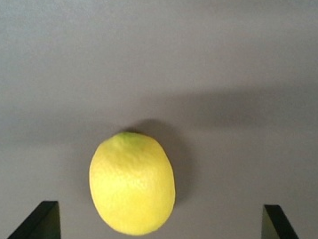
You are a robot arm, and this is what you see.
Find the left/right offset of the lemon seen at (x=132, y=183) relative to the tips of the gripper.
About 25 millimeters left, I think.

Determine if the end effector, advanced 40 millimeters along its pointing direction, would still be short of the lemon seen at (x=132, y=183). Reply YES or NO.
YES

